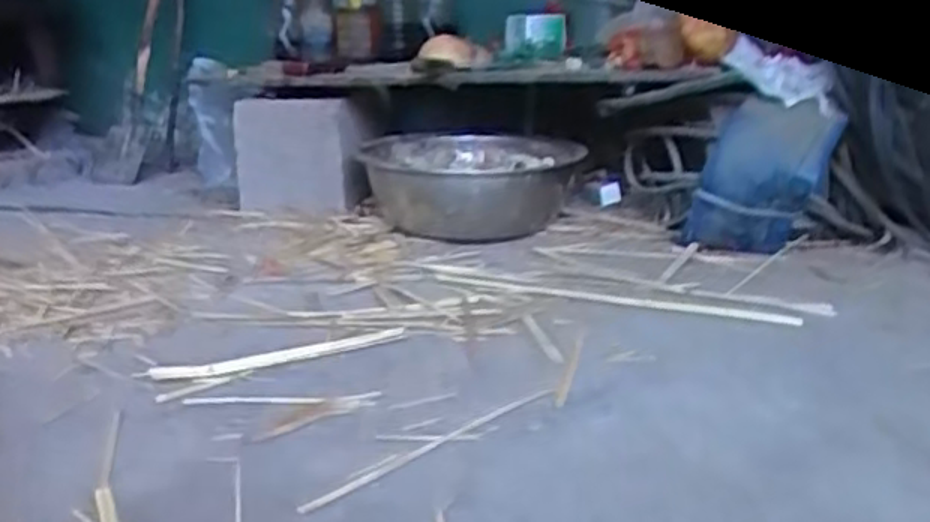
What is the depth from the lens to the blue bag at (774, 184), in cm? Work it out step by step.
Opposite edges: (810, 99), (747, 251)
Real size across the line of sight: about 22.4 cm
Size in the image = sqrt((810 - 747)^2 + (251 - 99)^2) = 165 px
Focal length: about 910 px
Depth = focal length * real size / size in the image = 910 * 22.4 / 165 = 123.5 cm
